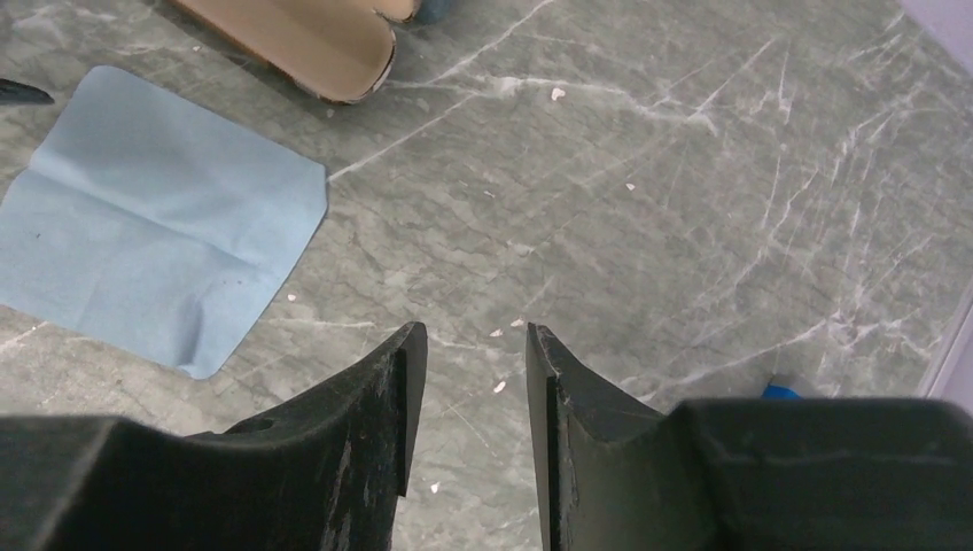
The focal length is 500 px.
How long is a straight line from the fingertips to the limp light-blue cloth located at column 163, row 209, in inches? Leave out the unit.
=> 8.4
